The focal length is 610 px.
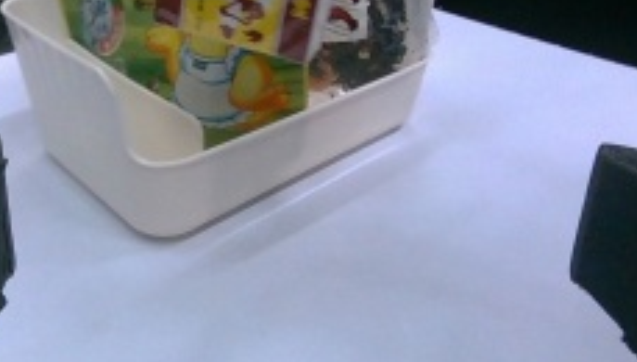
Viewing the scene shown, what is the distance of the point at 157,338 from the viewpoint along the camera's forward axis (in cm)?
24.3

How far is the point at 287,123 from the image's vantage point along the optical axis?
0.304 metres

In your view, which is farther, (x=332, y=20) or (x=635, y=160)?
(x=332, y=20)

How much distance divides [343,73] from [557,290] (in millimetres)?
166

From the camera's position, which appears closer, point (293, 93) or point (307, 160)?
point (293, 93)

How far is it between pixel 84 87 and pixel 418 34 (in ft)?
0.670

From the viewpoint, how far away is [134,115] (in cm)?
29.5

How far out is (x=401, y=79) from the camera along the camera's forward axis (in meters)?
0.369

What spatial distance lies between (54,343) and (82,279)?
0.036 m

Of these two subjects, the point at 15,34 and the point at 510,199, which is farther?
the point at 510,199

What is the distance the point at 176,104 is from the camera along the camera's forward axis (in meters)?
0.306

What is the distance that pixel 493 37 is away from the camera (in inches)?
22.58

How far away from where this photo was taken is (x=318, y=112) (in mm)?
320

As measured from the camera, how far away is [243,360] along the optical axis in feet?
0.789

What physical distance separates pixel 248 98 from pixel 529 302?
0.160 metres

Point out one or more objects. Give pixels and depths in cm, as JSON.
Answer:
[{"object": "tub", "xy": [107, 137], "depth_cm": 26.4}]

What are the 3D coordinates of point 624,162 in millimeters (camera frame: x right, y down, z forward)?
(43, -3, 91)

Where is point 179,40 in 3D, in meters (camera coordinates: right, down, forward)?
(-0.070, -0.070, 0.292)
